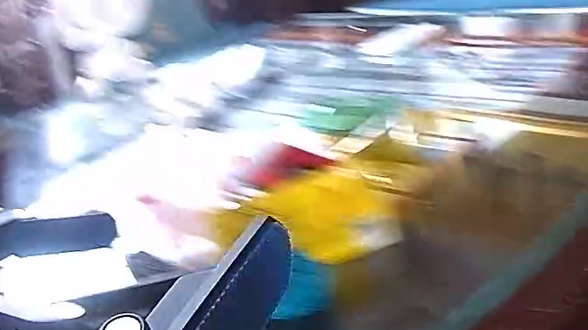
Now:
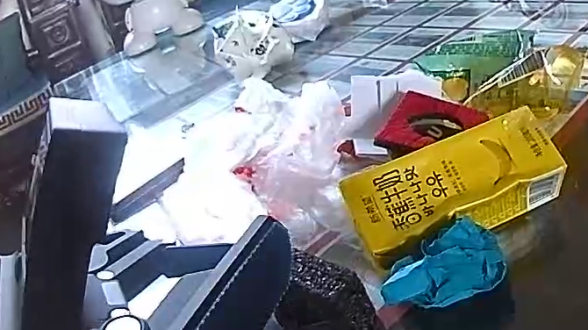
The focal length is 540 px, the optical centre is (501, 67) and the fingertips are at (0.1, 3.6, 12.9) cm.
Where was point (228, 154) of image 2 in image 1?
[137, 186]
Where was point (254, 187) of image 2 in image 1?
[158, 215]
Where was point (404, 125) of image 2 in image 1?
[275, 171]
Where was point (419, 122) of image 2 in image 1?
[288, 170]
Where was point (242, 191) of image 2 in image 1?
[149, 217]
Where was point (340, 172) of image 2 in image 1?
[220, 208]
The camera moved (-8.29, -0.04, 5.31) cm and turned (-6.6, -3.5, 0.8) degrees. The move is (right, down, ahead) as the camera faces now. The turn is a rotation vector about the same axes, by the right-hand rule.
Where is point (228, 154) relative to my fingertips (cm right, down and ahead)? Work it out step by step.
Same point in image 1: (137, 186)
Lens distortion: too large to triangulate
Estimated depth ≈ 31.1 cm
Right of the camera ≈ -17.5 cm
Down from the camera ≈ 5.6 cm
Offset = (right, down, depth) - fingertips = (-17.5, 5.6, 31.1) - (0.1, 3.6, 12.9) = (-17.6, 2.0, 18.2) cm
Would closing now pinch that exact spot? no
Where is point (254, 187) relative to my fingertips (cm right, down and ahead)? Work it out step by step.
Same point in image 1: (158, 215)
Lens distortion: too large to triangulate
Estimated depth ≈ 31.6 cm
Right of the camera ≈ -15.9 cm
Down from the camera ≈ 7.7 cm
Offset = (right, down, depth) - fingertips = (-15.9, 7.7, 31.6) - (0.1, 3.6, 12.9) = (-16.0, 4.1, 18.7) cm
Would closing now pinch that exact spot? no
